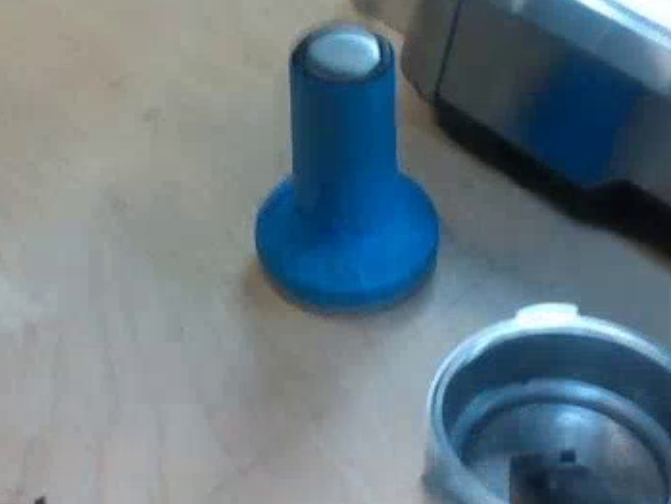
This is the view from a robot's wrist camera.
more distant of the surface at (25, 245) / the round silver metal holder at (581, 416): the surface at (25, 245)
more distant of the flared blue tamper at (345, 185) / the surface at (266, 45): the surface at (266, 45)
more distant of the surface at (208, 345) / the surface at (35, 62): the surface at (35, 62)
